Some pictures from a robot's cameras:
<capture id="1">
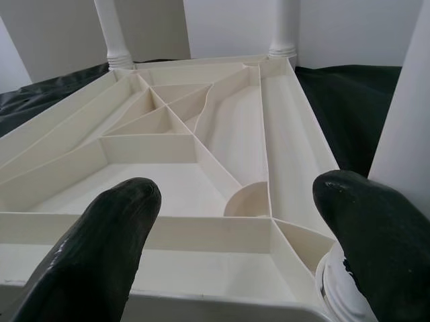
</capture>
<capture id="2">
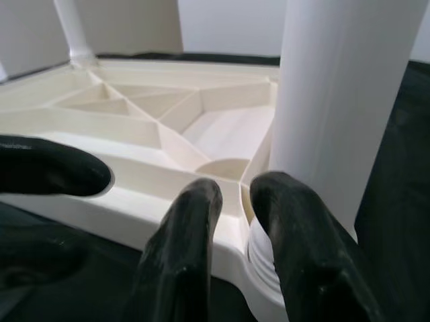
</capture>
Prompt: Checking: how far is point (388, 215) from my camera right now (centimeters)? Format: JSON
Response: {"value_cm": 22.5}

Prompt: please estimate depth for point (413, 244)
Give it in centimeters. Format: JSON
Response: {"value_cm": 19.6}

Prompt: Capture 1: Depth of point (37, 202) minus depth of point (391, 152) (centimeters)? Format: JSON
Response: {"value_cm": 12.3}

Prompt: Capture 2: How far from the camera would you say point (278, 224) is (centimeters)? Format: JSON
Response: {"value_cm": 7.3}

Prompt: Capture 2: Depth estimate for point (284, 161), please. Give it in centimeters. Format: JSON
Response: {"value_cm": 9.6}

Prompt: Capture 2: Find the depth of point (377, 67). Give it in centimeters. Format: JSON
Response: {"value_cm": 7.5}

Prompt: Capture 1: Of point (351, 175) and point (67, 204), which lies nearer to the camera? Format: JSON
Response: {"value": "point (351, 175)"}

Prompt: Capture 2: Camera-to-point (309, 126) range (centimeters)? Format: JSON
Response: {"value_cm": 8.5}

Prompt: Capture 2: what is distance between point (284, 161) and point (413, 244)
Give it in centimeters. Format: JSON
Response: {"value_cm": 16.7}

